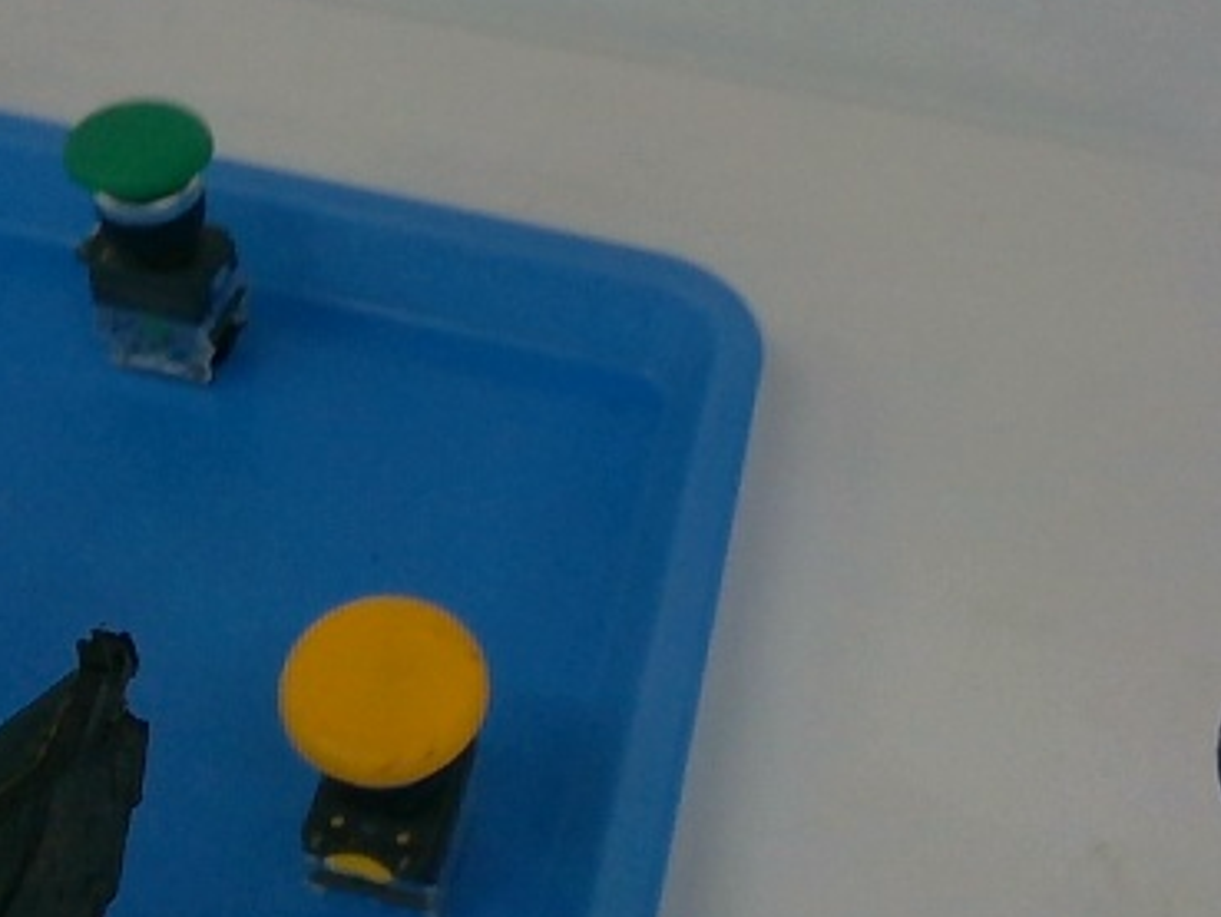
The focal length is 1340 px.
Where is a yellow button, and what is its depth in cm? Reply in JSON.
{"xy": [388, 676], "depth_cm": 24.4}
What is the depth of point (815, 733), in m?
0.329
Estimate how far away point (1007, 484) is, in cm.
39.0
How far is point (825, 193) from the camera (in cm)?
47.9
